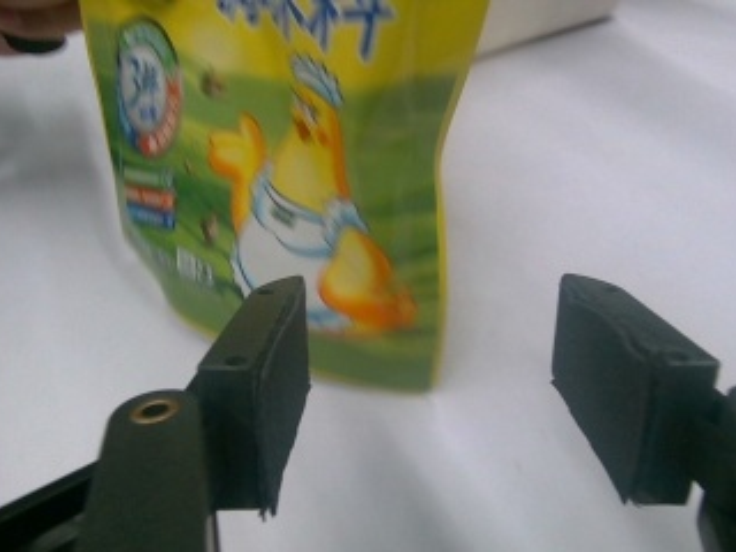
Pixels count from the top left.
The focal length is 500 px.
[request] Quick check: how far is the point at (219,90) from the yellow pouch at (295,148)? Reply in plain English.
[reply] Straight-line distance, the point at (219,90) to the yellow pouch at (295,148): 2.8 centimeters.
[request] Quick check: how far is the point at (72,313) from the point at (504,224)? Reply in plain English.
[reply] Straight-line distance, the point at (72,313) to the point at (504,224): 18.3 centimeters.
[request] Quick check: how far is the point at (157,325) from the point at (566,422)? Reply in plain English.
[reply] Straight-line distance, the point at (157,325) to the point at (566,422): 15.3 centimeters.
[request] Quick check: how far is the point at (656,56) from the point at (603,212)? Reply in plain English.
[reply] Straight-line distance, the point at (656,56) to the point at (603,212): 16.4 centimeters.
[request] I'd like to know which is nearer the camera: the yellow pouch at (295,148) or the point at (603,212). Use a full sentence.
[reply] Looking at the yellow pouch at (295,148) and the point at (603,212), what sits nearer the lens is the yellow pouch at (295,148).
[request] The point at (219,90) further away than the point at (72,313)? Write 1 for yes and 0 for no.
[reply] 0
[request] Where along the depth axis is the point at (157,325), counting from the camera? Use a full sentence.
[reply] The point at (157,325) lies at roughly 19.7 centimeters from the camera.
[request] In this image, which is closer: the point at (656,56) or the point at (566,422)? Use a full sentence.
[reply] Between the point at (656,56) and the point at (566,422), the lens is nearest to the point at (566,422).
